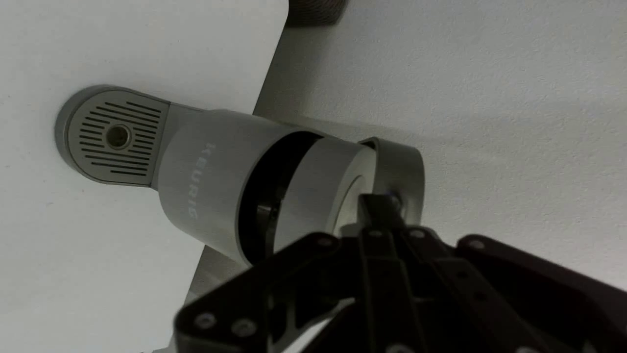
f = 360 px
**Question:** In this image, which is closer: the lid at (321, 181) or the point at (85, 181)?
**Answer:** The lid at (321, 181).

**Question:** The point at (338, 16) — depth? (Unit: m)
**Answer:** 0.840 metres.

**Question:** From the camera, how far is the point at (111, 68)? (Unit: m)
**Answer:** 0.393 metres.

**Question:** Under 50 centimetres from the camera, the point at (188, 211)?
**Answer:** Yes.

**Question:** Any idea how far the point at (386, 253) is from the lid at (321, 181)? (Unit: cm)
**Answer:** 9.6 centimetres.

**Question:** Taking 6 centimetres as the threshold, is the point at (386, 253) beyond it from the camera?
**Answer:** Yes.

